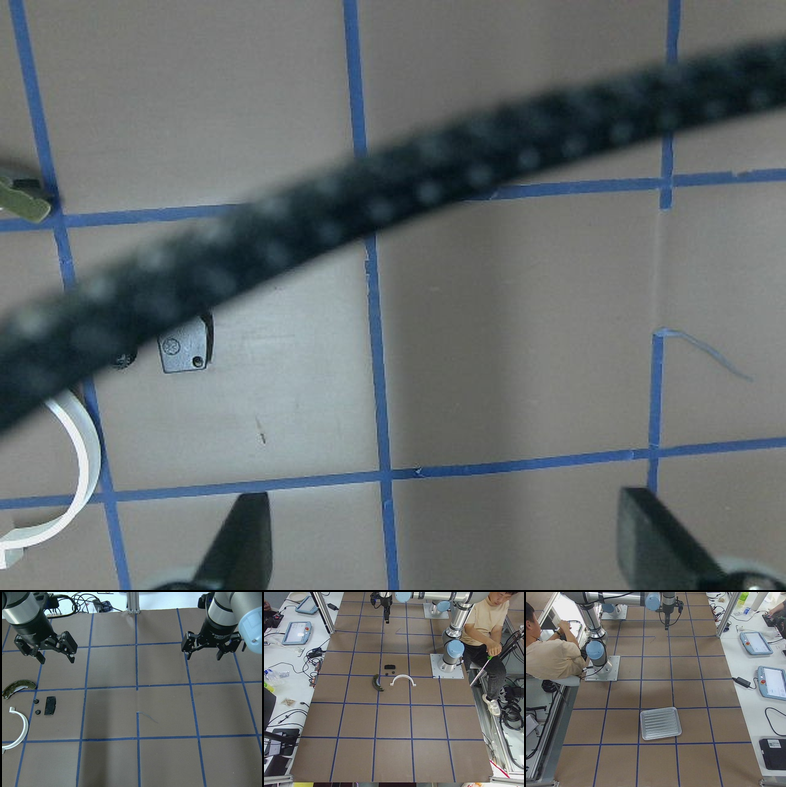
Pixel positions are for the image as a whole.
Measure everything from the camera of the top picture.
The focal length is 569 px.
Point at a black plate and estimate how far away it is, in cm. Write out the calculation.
Position in the image: (186, 350)
Endpoints: (158, 347), (213, 340)
Size in the image = √((213 − 158)² + (347 − 340)²) = 55 px
Real size ≈ 4.4 cm
Depth = focal length × real size / size in the image = 569 × 4.4 / 55 = 45.5 cm
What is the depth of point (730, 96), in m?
0.144
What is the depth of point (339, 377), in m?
0.483
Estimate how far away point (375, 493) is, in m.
0.509
